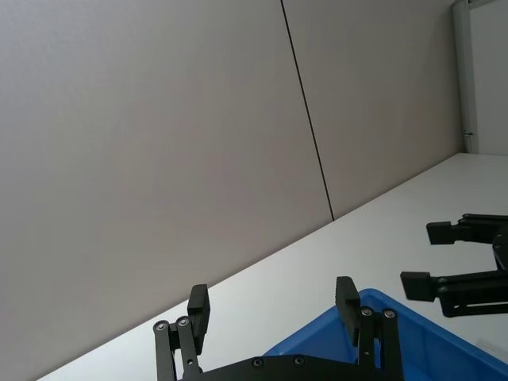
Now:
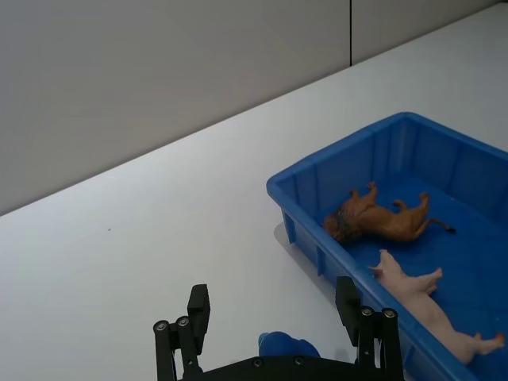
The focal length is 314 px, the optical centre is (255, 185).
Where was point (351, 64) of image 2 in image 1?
[333, 218]
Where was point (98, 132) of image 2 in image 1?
[91, 312]
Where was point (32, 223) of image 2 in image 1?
out of view
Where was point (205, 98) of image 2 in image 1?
[195, 268]
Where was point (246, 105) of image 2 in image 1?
[235, 269]
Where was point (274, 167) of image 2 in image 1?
[256, 343]
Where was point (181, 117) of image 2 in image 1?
[172, 289]
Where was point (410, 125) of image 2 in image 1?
[375, 304]
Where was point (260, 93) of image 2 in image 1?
[248, 256]
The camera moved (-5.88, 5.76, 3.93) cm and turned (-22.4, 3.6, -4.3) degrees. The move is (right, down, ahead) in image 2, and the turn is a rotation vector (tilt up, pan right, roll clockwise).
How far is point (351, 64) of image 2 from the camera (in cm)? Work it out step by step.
In image 1: (333, 218)
Lens distortion: small
Without the rotation = (333, 218) rotated by (22.4, -3.6, 4.3) degrees = (316, 98)
Parallax in x = 316 − 351 = -35 px
Pixels from centre = 316 − 255 = 61 px
Depth = (focal length × move right − pixels from centre × move ahead) / parallax = (314 × (-5.88) − 61 × 3.93) / (-35) = (-1846.32 − 239.73) / (-35) = -2086.05 / (-35) = 59.6 cm
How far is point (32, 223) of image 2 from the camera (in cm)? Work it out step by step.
In image 1: out of view, so can't triangulate
Estimated depth ≈ 38.5 cm
